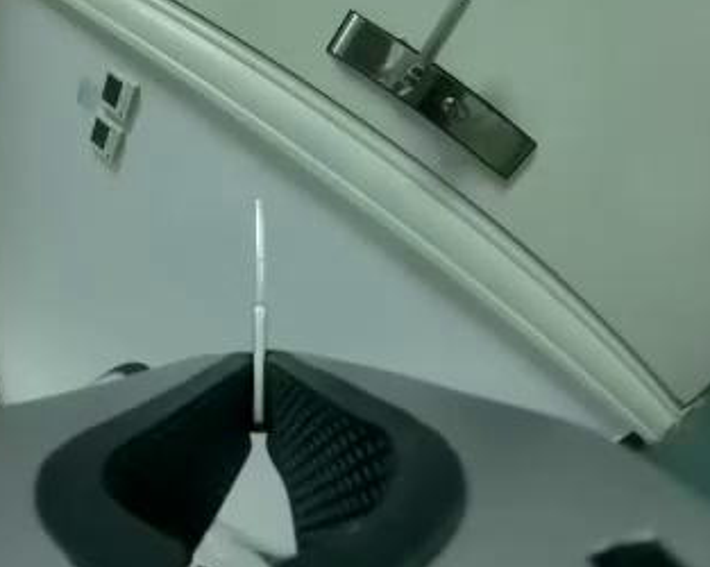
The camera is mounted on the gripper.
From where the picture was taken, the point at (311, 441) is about 90 mm away.
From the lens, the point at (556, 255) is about 577 mm away.
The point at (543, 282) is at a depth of 609 mm.
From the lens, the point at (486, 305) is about 615 mm away.
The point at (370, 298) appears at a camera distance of 674 mm.
